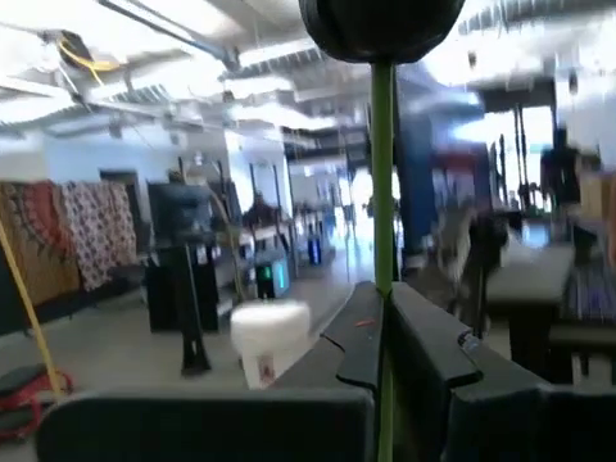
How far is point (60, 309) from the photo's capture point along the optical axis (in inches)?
193.26

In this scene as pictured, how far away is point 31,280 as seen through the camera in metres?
4.709

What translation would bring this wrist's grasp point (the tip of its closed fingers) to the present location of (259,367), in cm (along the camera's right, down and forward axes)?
(-28.3, 74.2, 223.2)

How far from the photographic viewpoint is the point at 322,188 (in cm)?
548.6

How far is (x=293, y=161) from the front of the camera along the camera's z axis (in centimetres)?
540.9

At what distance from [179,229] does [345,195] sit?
2256mm

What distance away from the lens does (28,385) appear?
270.2 cm

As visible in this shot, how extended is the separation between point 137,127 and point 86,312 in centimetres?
233.8

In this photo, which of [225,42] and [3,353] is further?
[225,42]

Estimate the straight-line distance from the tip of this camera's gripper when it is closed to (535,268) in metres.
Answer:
1.048

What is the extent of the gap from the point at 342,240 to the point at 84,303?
3212mm

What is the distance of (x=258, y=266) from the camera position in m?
4.952

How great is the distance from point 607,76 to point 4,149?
20.145 ft

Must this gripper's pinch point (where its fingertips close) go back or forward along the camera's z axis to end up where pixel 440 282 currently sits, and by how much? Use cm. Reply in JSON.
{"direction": "forward", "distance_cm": 28.4}

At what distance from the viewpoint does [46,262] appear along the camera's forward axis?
4.898 metres

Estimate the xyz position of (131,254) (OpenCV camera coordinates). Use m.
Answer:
(-2.335, 0.321, 5.785)

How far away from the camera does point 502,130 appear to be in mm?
3979

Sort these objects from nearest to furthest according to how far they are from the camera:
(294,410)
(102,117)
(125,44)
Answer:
1. (294,410)
2. (125,44)
3. (102,117)

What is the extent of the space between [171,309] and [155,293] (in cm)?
21.3

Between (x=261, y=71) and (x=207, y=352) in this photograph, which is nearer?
(x=207, y=352)

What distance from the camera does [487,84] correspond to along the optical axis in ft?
13.219

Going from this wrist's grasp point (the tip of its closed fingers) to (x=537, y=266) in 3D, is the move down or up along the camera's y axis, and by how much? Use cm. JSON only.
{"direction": "down", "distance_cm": 7.1}

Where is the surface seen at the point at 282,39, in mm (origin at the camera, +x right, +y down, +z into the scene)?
(-274, -2192, 4809)

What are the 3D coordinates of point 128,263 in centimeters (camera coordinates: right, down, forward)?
(-235.9, 43.9, 576.0)

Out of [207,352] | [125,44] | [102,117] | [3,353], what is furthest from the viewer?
[102,117]

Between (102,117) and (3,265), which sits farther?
(102,117)

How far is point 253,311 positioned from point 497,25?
3497 millimetres
